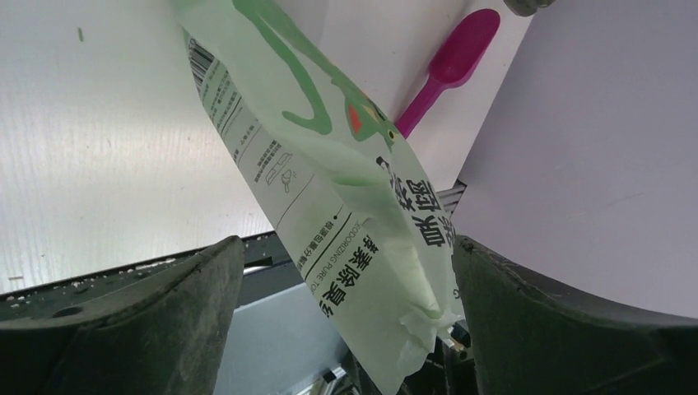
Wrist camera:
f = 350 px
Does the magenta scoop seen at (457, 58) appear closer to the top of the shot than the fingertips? Yes.
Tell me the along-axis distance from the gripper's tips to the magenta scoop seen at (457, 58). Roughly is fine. 38 cm more.
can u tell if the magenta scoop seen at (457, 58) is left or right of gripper I'm going with right.
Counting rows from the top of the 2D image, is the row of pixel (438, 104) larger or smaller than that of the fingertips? The row number is smaller for pixel (438, 104).
